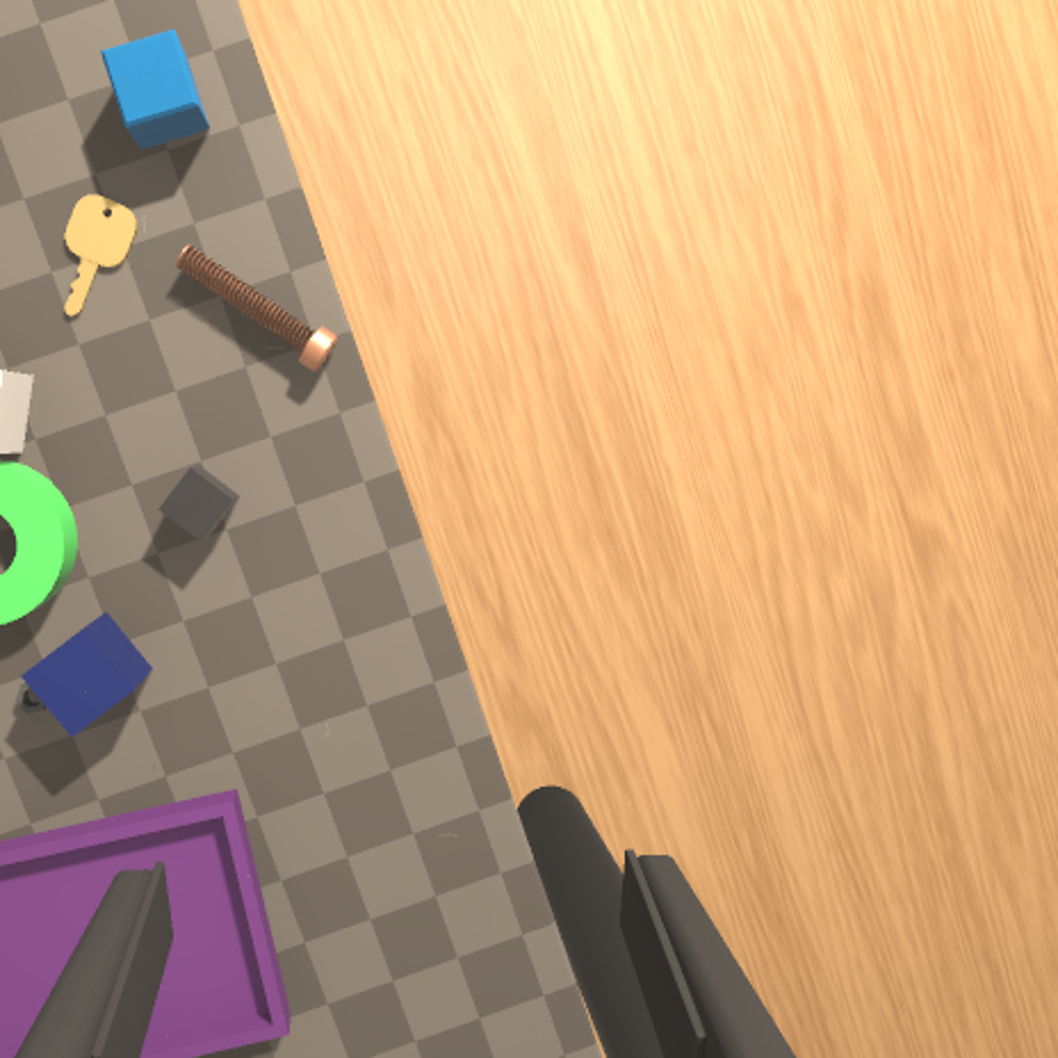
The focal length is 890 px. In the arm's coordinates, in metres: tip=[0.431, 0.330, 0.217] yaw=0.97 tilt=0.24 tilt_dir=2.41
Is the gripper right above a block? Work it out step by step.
Block: pixel (199, 502)
Spot straight below the gripper: (370, 577)
Gap right in the picture ≈ -0.072 m
Gap up in the picture ≈ 0.038 m
Picture right, in the arm's axes = (cos(yaw), sin(yaw)) = (cos(0.97), sin(0.97)) = (0.565, 0.825)
Picture up, in the arm's axes = (-sin(yaw), cos(yaw)) = (-0.825, 0.565)
Move = gap right · picture right + gap up · picture up = -0.072 · (0.565, 0.825) + 0.038 · (-0.825, 0.565) = (-0.072, -0.038) m
Goal = tip + move = (0.431, 0.330) + (-0.072, -0.038) = (0.359, 0.292) m
Length of the move = √((-0.072)² + (-0.038)²) = 0.081 m
Lined up (within 0.02 m)? 0.081 ≥ 0.02, so no
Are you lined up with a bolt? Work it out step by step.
Bolt: pixel (258, 308)
Spot straight below the gripper: (370, 577)
Gap right in the picture ≈ -0.045 m
Gap up in the picture ≈ 0.120 m
Picture right, in the arm's axes = (cos(yaw), sin(yaw)) = (cos(0.97), sin(0.97)) = (0.565, 0.825)
Picture up, in the arm's axes = (-sin(yaw), cos(yaw)) = (-0.825, 0.565)
Move = gap right · picture right + gap up · picture up = -0.045 · (0.565, 0.825) + 0.120 · (-0.825, 0.565) = (-0.124, 0.031) m
Goal = tip + move = (0.431, 0.330) + (-0.124, 0.031) = (0.307, 0.361) m
Length of the move = √((-0.124)² + 0.031²) = 0.128 m
Lined up (within 0.02 m)? 0.128 ≥ 0.02, so no
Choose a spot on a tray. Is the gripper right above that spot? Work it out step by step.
Tray: pixel (39, 901)
Spot straight below the gripper: (370, 577)
Gap right in the picture ≈ -0.156 m
Gap up in the picture ≈ -0.146 m
Picture right, in the arm's axes = (cos(yaw), sin(yaw)) = (cos(0.97), sin(0.97)) = (0.565, 0.825)
Picture up, in the arm's axes = (-sin(yaw), cos(yaw)) = (-0.825, 0.565)
Move = gap right · picture right + gap up · picture up = -0.156 · (0.565, 0.825) + (-0.146) · (-0.825, 0.565) = (0.032, -0.211) m
Goal = tip + move = (0.431, 0.330) + (0.032, -0.211) = (0.463, 0.119) m
Length of the move = √(0.032² + (-0.211)²) = 0.213 m
Lined up (within 0.02 m)? 0.213 ≥ 0.02, so no
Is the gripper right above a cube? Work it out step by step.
Cube: pixel (87, 673)
Spot straight below the gripper: (370, 577)
Gap right in the picture ≈ -0.119 m
Gap up in the picture ≈ -0.032 m
Picture right, in the arm's axes = (cos(yaw), sin(yaw)) = (cos(0.97), sin(0.97)) = (0.565, 0.825)
Picture up, in the arm's axes = (-sin(yaw), cos(yaw)) = (-0.825, 0.565)
Move = gap right · picture right + gap up · picture up = -0.119 · (0.565, 0.825) + (-0.032) · (-0.825, 0.565) = (-0.041, -0.116) m
Goal = tip + move = (0.431, 0.330) + (-0.041, -0.116) = (0.390, 0.214) m
Length of the move = √((-0.041)² + (-0.116)²) = 0.123 m
Lined up (within 0.02 m)? 0.123 ≥ 0.02, so no
